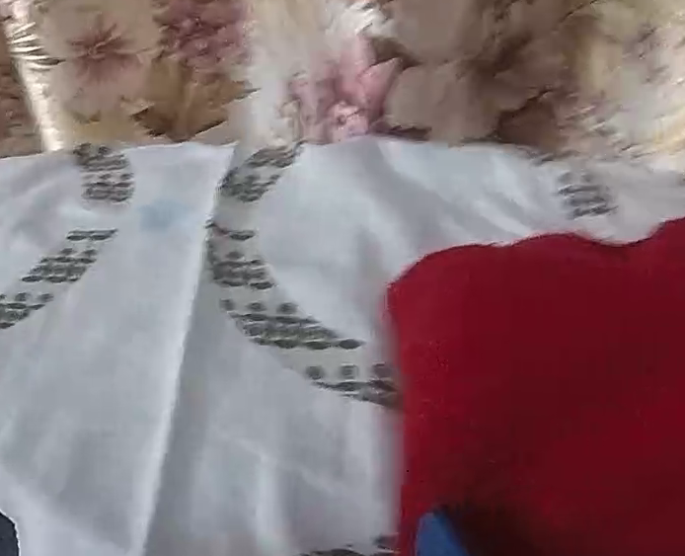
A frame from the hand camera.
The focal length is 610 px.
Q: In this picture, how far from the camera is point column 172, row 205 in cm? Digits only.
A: 23.4
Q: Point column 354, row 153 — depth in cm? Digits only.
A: 25.9
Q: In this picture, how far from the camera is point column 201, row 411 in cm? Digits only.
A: 16.2
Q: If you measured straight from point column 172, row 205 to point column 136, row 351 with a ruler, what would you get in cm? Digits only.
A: 7.6
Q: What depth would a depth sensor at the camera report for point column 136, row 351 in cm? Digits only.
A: 17.7
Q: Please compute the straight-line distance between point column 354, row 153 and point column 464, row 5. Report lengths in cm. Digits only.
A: 14.0
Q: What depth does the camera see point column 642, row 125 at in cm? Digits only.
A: 38.9
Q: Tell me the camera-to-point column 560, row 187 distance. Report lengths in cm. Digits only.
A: 24.6
